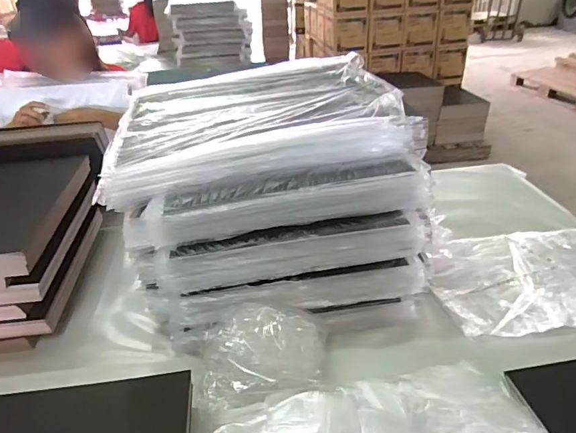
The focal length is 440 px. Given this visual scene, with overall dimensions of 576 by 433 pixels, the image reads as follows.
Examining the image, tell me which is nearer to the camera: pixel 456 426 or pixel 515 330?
pixel 456 426

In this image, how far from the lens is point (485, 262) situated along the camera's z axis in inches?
35.87

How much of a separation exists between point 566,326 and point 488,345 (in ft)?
0.460

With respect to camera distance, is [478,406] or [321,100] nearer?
[478,406]

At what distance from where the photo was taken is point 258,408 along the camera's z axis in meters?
0.597

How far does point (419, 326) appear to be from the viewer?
79.1 cm

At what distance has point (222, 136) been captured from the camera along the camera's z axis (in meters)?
0.744

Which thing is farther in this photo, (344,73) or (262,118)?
(344,73)

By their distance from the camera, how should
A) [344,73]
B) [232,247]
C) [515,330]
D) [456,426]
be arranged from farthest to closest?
[344,73] > [515,330] > [232,247] > [456,426]

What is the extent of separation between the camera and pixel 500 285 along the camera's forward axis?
0.851m

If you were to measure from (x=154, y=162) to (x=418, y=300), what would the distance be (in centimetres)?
52.0

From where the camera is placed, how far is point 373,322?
794 millimetres

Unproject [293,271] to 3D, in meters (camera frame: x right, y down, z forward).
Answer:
(0.009, 0.088, 0.714)

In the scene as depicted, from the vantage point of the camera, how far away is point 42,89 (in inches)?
51.36

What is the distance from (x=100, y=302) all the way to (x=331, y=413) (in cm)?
53.7

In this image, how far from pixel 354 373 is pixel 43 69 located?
135.5 cm

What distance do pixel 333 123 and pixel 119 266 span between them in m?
0.583

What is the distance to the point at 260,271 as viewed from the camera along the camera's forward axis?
0.706 metres

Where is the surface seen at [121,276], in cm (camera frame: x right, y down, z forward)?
(-36.7, 13.1, 96.6)

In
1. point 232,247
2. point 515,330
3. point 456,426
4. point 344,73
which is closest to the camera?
point 456,426

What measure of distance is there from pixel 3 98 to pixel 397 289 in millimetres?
1297

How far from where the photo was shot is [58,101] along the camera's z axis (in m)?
1.320

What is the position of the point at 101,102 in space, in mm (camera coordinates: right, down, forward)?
(-587, -360, 1361)
